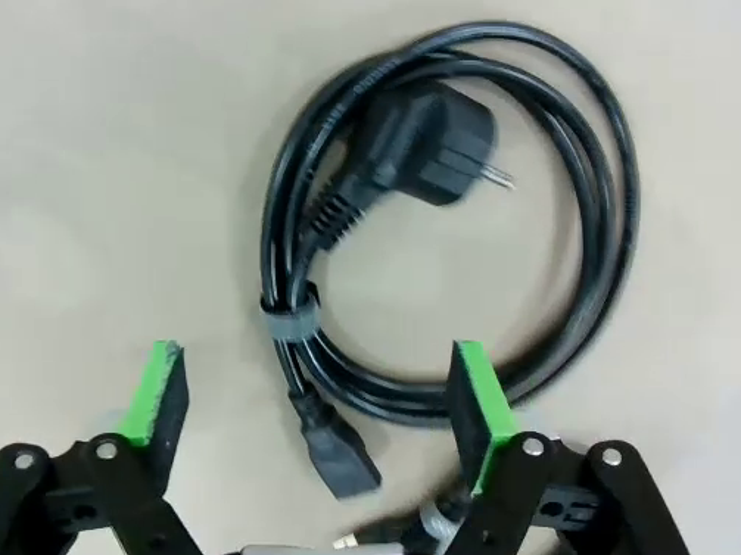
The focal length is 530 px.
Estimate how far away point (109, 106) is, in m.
0.180
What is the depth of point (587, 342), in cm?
20.3
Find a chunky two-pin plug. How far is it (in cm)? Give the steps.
Pixel: (420, 143)
Edge pixels: (331, 178), (493, 124)
Size in the image = √((493 - 331)² + (178 - 124)²) = 171 px
Physical size ≈ 5.4 cm
Distance = focal length · physical size / size in the image = 530 · 5.4 / 171 = 16.7 cm
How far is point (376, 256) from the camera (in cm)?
19.8
